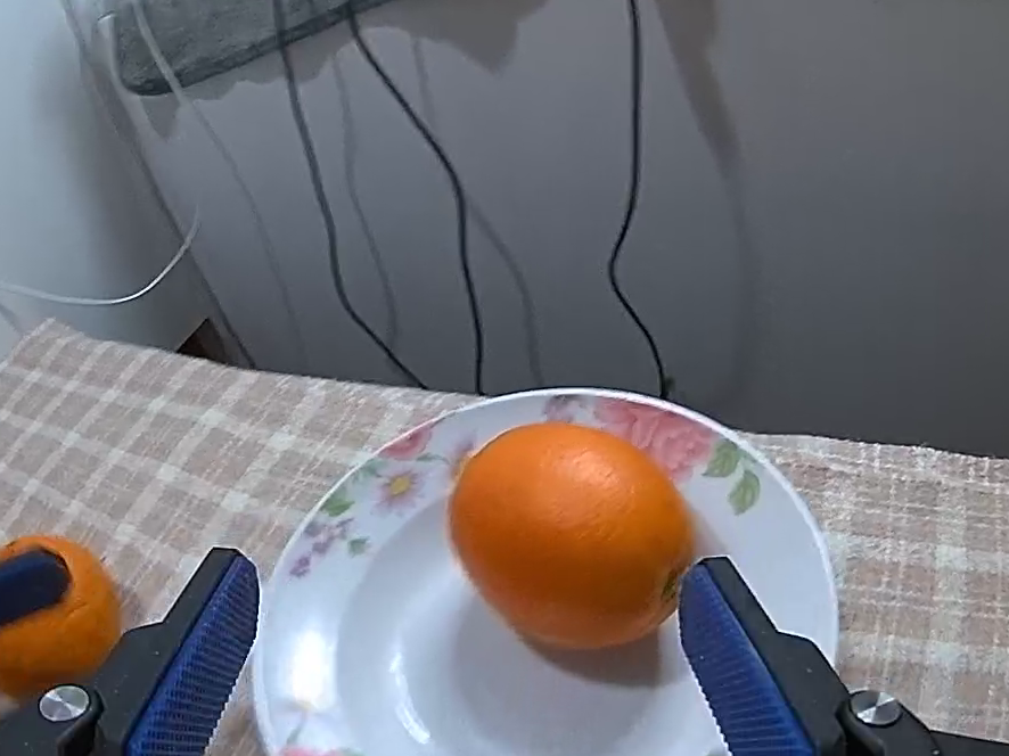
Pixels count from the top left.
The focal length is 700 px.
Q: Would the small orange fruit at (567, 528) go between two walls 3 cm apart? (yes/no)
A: No
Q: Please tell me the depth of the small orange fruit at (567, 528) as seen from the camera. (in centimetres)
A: About 17.7 cm
